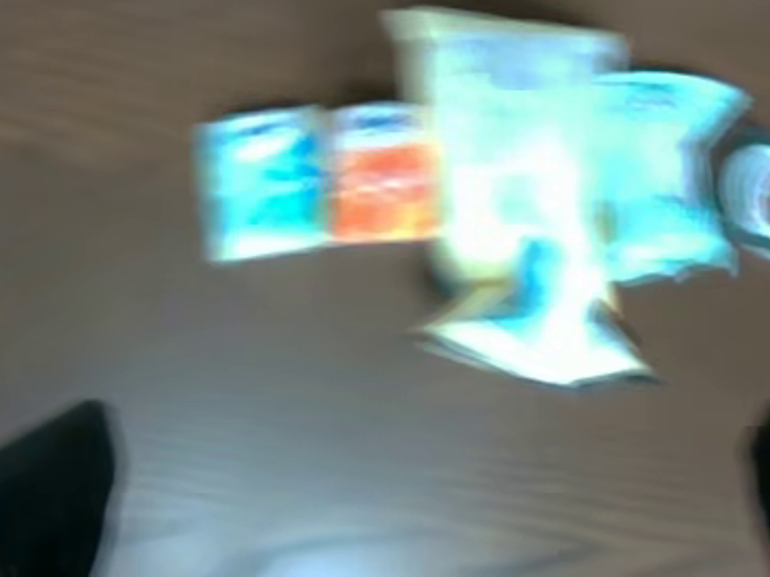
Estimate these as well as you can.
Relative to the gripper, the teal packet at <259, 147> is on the left.
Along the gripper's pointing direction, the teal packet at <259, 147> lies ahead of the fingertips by 10 inches.
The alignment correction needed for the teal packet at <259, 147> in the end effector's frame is 3 inches to the left and 2 inches down.
